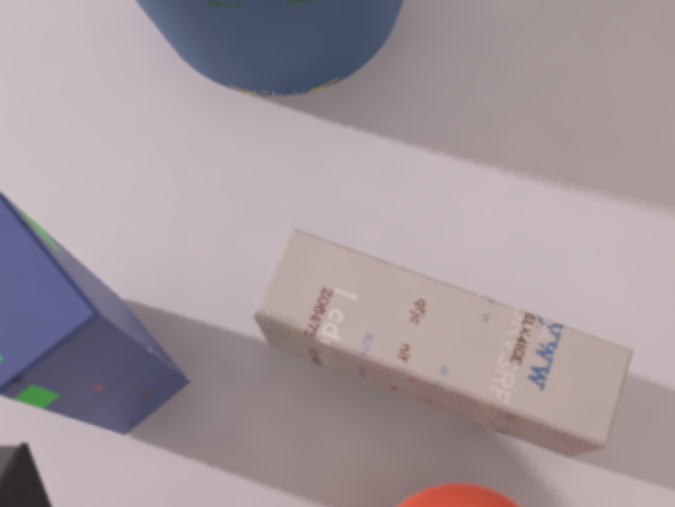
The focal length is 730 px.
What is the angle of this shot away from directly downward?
20 deg

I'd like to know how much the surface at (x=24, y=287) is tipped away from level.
0 deg

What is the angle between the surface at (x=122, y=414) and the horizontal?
90 deg

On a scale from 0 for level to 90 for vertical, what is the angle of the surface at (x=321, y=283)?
0 deg

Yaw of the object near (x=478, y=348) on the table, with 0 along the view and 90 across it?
64 deg

